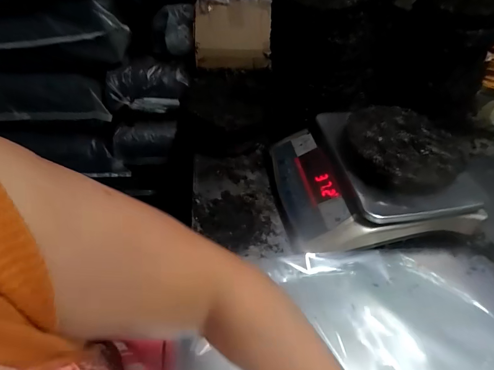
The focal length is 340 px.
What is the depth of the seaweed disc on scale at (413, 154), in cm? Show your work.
Endpoints: (345, 134), (466, 162)
True span ≈ 22.1 cm
Span in the image = √((466 - 345)² + (162 - 134)²) = 124 px
Depth = focal length · true span / span in the image = 340 · 22.1 / 124 = 60.6 cm
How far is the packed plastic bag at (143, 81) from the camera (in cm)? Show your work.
Endpoints: (105, 81), (189, 85)
True span ≈ 29.1 cm
Span in the image = √((189 - 105)² + (85 - 81)²) = 84 px
Depth = focal length · true span / span in the image = 340 · 29.1 / 84 = 117.8 cm
